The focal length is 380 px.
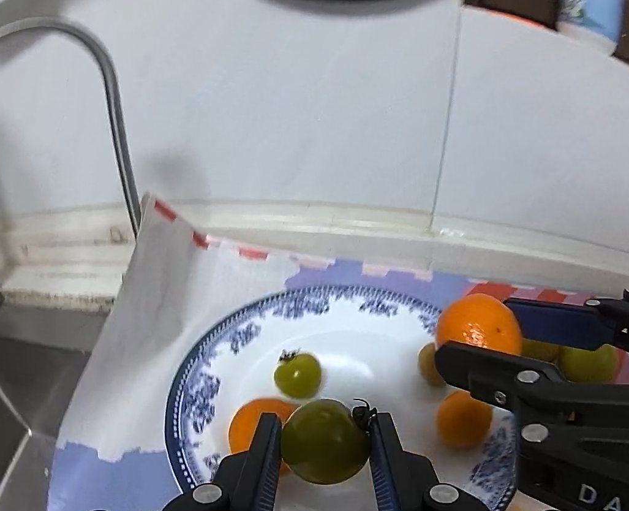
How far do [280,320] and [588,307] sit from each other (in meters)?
0.206

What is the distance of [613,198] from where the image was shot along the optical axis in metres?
0.277

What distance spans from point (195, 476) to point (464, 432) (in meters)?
0.146

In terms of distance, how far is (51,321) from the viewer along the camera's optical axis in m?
0.309

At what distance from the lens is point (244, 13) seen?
250 millimetres

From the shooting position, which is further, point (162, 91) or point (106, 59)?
point (162, 91)

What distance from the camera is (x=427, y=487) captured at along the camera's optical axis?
0.075m

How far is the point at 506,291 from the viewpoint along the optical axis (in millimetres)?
312

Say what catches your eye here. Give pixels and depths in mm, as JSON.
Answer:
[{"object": "green tomato", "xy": [326, 442], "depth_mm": 102}]

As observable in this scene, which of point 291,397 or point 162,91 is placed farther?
point 162,91

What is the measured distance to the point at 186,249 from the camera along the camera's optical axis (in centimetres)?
29.2

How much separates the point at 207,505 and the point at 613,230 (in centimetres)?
40.7

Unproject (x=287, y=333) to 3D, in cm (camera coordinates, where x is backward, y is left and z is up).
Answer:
(-26.5, 1.9, -5.5)

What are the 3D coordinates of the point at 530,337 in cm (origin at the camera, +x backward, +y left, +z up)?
(-15.1, -10.1, -3.4)

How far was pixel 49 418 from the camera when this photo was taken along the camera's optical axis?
22.1cm

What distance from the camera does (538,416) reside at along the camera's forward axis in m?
0.086

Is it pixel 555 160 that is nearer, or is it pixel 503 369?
pixel 503 369

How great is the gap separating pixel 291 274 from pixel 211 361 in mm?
111
